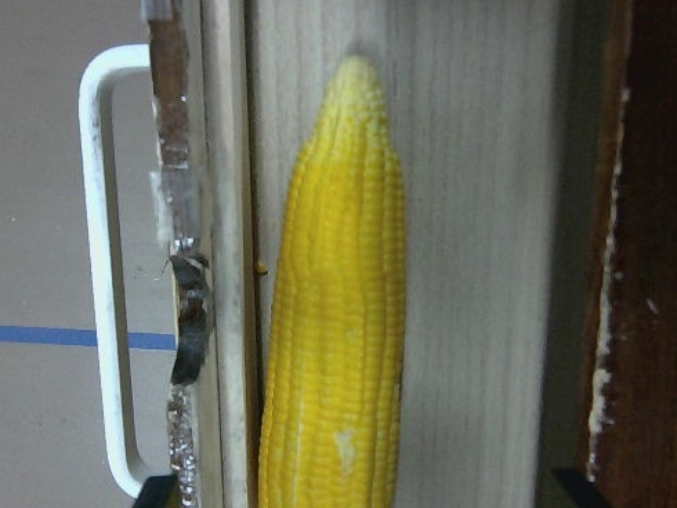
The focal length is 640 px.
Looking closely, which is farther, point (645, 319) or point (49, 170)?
point (49, 170)

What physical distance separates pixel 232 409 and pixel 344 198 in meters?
0.074

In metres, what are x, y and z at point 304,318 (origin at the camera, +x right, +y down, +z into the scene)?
(-0.010, 0.019, 0.189)

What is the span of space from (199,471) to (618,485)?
0.119 m

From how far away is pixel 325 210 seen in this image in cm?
18.5

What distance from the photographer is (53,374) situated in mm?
382

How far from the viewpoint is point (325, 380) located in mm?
190

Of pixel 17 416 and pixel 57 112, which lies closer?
pixel 57 112

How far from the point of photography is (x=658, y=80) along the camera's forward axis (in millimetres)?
164

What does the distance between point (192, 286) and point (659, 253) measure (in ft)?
0.416

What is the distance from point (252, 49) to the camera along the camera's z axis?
0.195 m

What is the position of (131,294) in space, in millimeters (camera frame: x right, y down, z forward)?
(-123, 24, 377)

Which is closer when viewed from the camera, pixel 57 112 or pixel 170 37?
pixel 170 37

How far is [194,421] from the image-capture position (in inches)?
7.34

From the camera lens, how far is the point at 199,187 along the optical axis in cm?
17.9

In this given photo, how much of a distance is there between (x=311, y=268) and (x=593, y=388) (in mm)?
84

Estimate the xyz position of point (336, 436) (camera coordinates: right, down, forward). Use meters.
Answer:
(-0.001, 0.055, 0.193)

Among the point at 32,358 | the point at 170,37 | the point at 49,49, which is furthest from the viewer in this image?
the point at 32,358

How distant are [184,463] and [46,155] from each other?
245 mm

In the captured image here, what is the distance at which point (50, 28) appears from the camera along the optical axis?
353mm

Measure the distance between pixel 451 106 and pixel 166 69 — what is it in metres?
0.093

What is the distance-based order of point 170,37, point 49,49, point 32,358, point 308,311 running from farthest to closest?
point 32,358, point 49,49, point 308,311, point 170,37

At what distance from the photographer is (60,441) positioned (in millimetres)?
389
